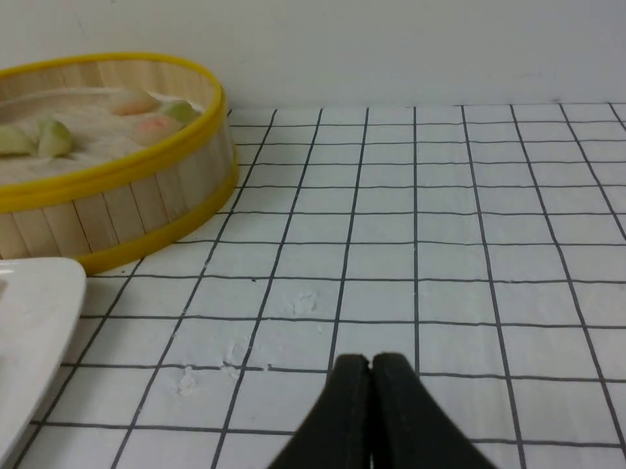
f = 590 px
(1) What's the depth of the spot at 190,234 in this frame?
(1) 7.9 inches (2) 3.6 inches (3) 1.7 inches (4) 17.4 inches
Solution: 4
(2) Estimate the distance between the camera and the spot at 406,114.
(1) 37.7 inches (2) 23.1 inches
Solution: 2
(3) What distance separates the spot at 325,380 from the camera?
(1) 42.2 inches (2) 12.4 inches (3) 22.9 inches
Solution: 2
